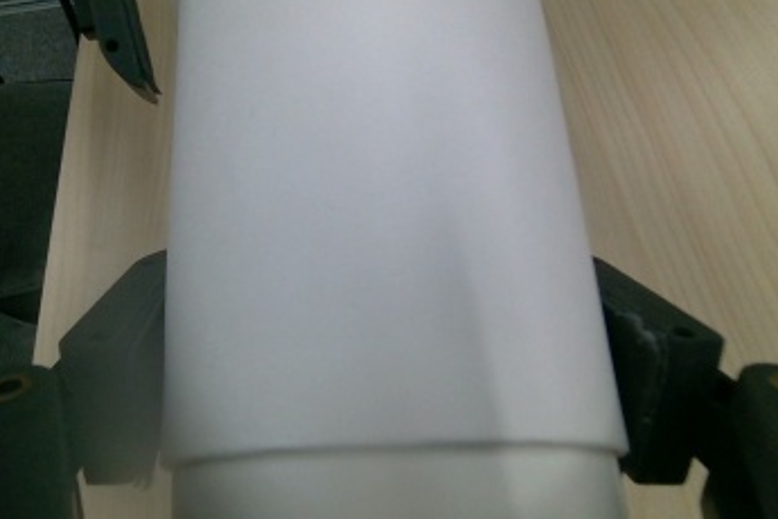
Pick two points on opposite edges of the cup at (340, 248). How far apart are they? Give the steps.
Physical span ≈ 6.5 cm
Edges: (168, 248), (589, 248)
Apparent span = 589 − 168 = 421 px
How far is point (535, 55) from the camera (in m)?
0.079
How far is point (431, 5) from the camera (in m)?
0.073
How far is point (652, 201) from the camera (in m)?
0.245
